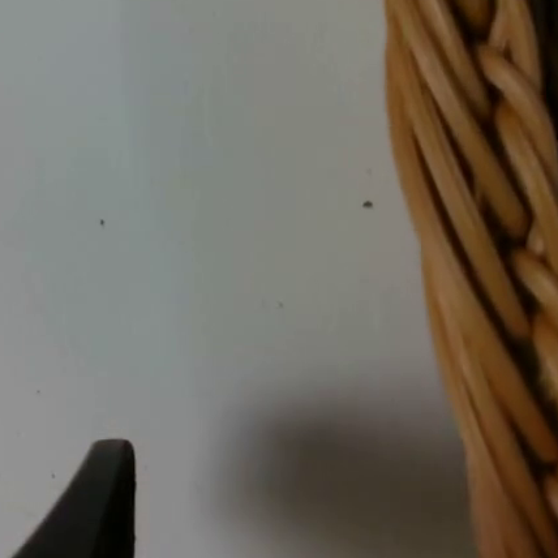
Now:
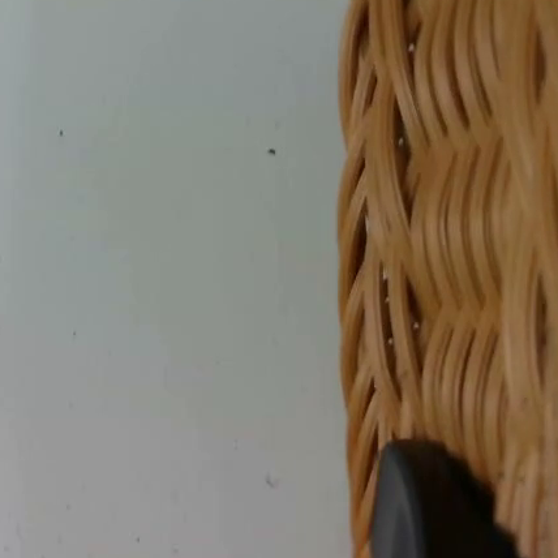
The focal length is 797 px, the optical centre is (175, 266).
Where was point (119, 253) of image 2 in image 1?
[194, 350]
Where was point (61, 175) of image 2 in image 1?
[109, 262]
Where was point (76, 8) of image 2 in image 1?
[100, 53]
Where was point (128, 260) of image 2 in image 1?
[207, 356]
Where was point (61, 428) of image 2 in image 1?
out of view
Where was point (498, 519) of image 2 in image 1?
on the gripper
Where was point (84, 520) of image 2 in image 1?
out of view
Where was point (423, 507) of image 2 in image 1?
on the gripper
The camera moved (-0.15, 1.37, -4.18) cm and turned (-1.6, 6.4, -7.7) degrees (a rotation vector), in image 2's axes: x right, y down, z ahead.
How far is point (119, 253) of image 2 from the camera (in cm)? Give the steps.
Match in image 1: (194, 350)
Lens distortion: small
Corrected for the turn = (194, 350) rotated by (1.6, -6.4, 7.7) degrees = (95, 324)
Shift in y = 324 - 253 = 71 px
Pixels from centre = 324 - 266 = 58 px
Depth = (focal length * move down - pixels from centre * move ahead) / shift = (797 * 1.37 - 58 * (-4.18)) / 71 = (1091.89 - (-242.44)) / 71 = 1334.33 / 71 = 18.8 cm
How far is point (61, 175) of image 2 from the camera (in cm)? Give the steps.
Match in image 1: (109, 262)
Lens distortion: small
Corrected for the turn = (109, 262) rotated by (1.6, -6.4, 7.7) degrees = (21, 225)
Shift in y = 225 - 175 = 50 px
Pixels from centre = 225 - 266 = -41 px
Depth = (focal length * move down - pixels from centre * move ahead) / shift = (797 * 1.37 - (-41) * (-4.18)) / 50 = (1091.89 - 171.38) / 50 = 920.51 / 50 = 18.4 cm
